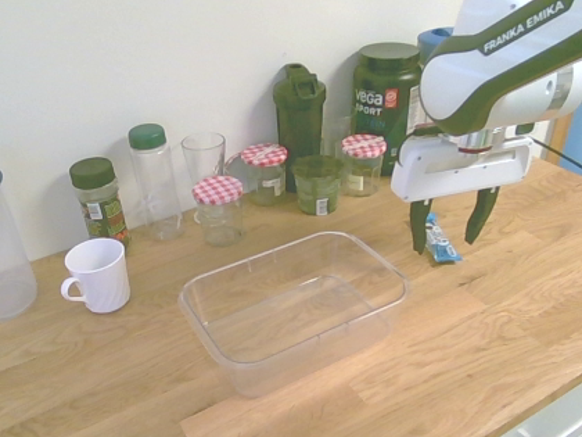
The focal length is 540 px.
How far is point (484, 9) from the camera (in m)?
0.599
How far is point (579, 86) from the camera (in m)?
0.555
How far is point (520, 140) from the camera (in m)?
0.712
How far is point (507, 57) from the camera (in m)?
0.479
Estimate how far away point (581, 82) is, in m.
0.553
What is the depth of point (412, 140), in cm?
69.2
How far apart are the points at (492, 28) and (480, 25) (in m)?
0.134
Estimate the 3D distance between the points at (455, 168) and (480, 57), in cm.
22.9
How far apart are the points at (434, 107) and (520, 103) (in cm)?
8.2
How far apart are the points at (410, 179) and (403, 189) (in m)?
0.015
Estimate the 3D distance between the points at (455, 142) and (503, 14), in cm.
15.2
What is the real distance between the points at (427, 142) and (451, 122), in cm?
14.5
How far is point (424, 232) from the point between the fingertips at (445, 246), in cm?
6.4
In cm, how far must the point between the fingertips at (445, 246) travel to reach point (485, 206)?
8.0
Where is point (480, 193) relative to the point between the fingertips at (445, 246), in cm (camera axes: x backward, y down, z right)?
3.8, -7.4, 3.6
